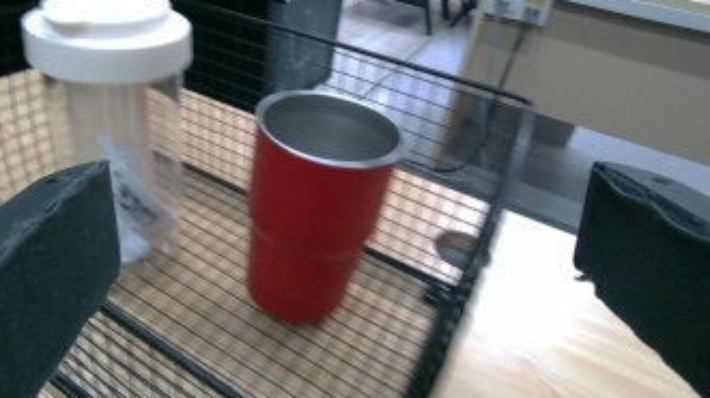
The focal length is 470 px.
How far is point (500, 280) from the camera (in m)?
0.374
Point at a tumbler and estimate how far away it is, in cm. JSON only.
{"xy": [317, 203], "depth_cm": 24.0}
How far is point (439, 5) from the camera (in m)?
3.754
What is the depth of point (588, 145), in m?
2.090
